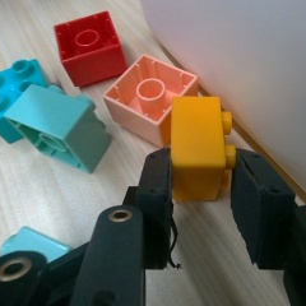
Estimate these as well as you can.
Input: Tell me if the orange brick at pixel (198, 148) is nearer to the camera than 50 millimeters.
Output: no
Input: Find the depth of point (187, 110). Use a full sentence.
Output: Judging by eye, point (187, 110) is 94 millimeters from the camera.
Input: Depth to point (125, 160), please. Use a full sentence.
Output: From where the picture was taken, point (125, 160) is about 136 millimeters away.
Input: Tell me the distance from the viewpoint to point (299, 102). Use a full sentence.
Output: The depth of point (299, 102) is 78 millimeters.
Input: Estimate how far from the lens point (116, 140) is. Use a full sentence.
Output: The camera is separated from point (116, 140) by 142 millimeters.
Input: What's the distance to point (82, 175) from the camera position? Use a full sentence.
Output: From where the picture was taken, point (82, 175) is about 135 millimeters away.
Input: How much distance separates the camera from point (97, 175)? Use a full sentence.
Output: The depth at point (97, 175) is 134 millimeters.
